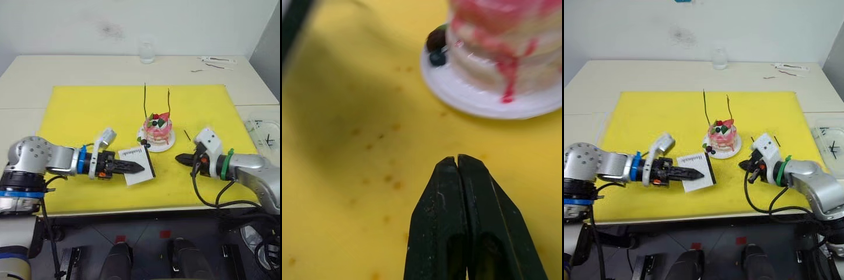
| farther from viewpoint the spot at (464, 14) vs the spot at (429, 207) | the spot at (464, 14) |
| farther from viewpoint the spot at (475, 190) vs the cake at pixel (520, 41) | the cake at pixel (520, 41) |
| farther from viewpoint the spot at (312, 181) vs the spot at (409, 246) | the spot at (312, 181) |
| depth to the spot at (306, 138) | 17.0 cm |
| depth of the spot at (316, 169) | 15.5 cm |
